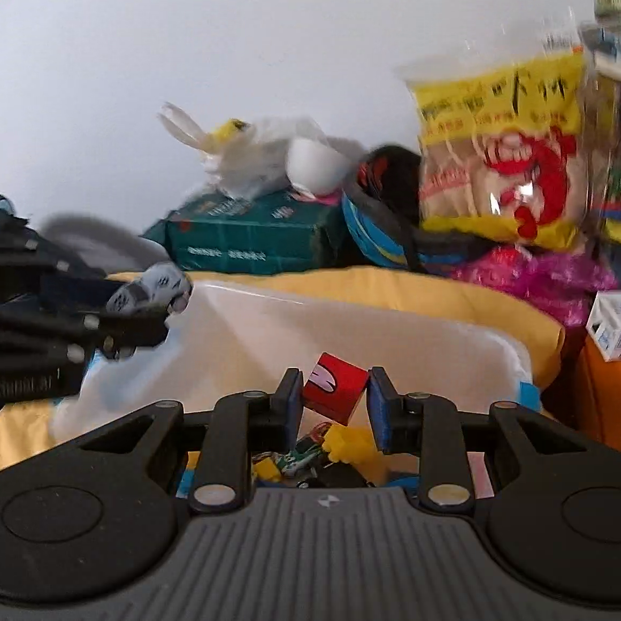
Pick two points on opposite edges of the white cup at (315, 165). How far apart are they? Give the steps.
Actual size ≈ 7.6 cm
Edge pixels: (300, 192), (327, 145)
Size in the image = √((327 - 300)² + (192 - 145)²) = 54 px
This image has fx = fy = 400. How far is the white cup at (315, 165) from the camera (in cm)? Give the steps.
Depth = focal length × actual size / size in the image = 400 × 7.6 / 54 = 56.3 cm
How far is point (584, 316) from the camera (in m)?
0.333
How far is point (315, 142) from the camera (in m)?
0.517
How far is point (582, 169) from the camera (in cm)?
35.1
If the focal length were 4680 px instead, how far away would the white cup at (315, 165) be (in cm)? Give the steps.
Depth = focal length × actual size / size in the image = 4680 × 7.6 / 54 = 658.7 cm
